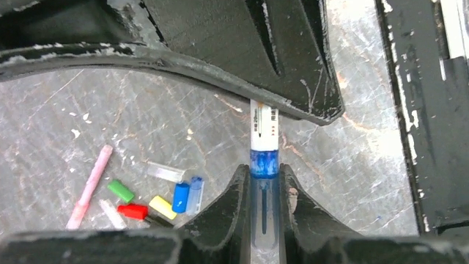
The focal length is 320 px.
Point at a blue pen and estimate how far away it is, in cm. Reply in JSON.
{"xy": [264, 114], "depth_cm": 12.0}
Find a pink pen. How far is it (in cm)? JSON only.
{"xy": [80, 208], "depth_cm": 37.2}
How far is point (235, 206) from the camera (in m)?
0.094
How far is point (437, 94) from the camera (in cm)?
28.9
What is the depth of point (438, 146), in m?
0.295
